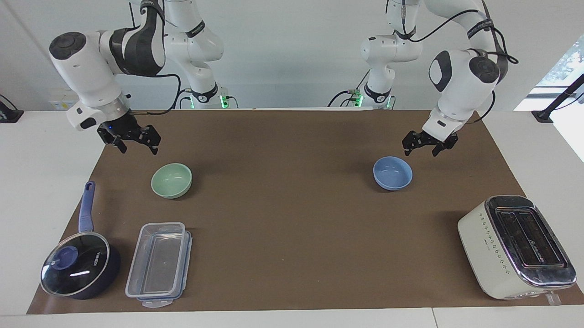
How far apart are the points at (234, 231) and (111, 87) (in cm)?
53.5
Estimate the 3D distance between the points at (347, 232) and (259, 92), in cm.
132.0
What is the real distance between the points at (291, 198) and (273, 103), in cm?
119.9
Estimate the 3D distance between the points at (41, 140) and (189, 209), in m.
0.71
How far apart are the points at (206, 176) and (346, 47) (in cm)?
118.6
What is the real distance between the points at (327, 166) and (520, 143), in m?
0.83
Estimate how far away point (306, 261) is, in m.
0.87
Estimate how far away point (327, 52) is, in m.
1.72
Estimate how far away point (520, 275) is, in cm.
69.1
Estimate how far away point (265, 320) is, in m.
0.77
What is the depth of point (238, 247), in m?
0.89
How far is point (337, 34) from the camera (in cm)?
162.7
